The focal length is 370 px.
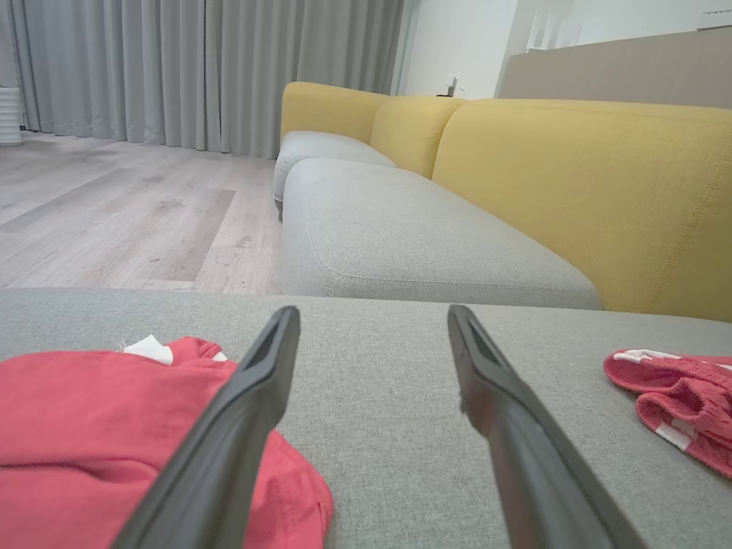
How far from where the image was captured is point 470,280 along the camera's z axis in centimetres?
60.2

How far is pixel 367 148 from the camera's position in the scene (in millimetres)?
2182

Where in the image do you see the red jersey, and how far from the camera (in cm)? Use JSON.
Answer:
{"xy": [38, 397], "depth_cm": 14.5}

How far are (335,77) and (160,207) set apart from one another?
2.247 meters

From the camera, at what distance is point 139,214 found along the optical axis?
64.02 inches

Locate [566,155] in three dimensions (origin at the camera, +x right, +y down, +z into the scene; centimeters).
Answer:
(46.9, -27.7, 86.2)

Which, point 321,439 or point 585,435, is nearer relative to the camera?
point 321,439

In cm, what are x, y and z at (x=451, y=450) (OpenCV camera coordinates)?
(5.1, 10.5, 21.6)

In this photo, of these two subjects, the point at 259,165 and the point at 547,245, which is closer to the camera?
the point at 547,245

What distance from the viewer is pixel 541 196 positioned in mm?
929

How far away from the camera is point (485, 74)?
1832 millimetres

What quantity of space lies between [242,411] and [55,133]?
4.091 meters

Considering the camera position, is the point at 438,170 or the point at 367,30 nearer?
the point at 438,170

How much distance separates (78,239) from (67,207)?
1.333 ft

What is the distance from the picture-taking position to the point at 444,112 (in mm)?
1586

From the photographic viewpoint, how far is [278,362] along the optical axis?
0.080 meters

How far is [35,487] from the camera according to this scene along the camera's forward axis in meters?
0.118

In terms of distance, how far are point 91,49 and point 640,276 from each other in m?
3.882
